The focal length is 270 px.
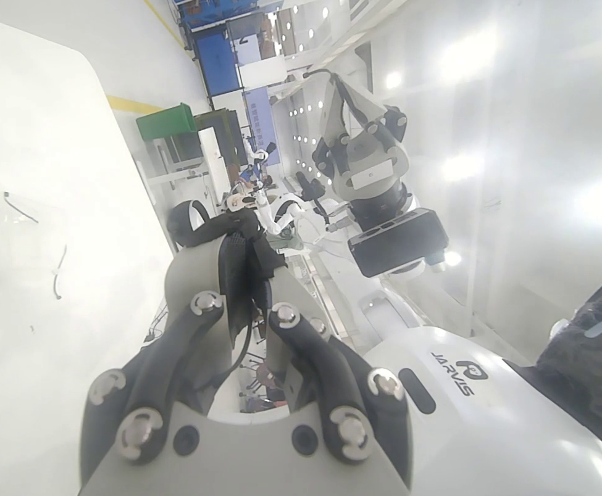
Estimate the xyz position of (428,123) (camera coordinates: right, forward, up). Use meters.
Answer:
(2.084, 5.206, 2.163)

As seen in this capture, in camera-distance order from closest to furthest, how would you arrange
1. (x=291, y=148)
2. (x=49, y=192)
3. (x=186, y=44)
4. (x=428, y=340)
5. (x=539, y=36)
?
(x=49, y=192)
(x=428, y=340)
(x=539, y=36)
(x=186, y=44)
(x=291, y=148)

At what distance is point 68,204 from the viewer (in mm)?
406

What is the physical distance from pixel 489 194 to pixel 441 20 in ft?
9.057

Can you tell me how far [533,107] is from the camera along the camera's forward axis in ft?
12.953

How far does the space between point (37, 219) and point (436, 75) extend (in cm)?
585.3

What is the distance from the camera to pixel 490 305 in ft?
16.672

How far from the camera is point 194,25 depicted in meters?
4.871

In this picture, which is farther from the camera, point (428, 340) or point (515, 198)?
point (515, 198)

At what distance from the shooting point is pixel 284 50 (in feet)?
20.851

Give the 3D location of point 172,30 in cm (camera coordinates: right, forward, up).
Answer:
(-218.0, 422.8, 364.2)

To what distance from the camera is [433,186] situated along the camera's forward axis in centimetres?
543.8

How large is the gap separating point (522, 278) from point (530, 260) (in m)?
0.299

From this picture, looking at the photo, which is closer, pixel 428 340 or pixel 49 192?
pixel 49 192

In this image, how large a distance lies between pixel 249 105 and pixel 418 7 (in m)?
3.435

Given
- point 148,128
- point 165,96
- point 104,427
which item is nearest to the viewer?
point 104,427

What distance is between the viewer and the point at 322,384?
0.240 ft

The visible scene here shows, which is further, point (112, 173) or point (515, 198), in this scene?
point (515, 198)

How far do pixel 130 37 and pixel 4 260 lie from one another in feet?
11.162

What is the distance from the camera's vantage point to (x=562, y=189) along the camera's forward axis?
3.931 metres

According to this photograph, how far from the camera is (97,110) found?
55.5 centimetres

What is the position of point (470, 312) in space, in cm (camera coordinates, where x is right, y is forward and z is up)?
(281.4, 543.2, -111.4)

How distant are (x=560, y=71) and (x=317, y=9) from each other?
4.657 m
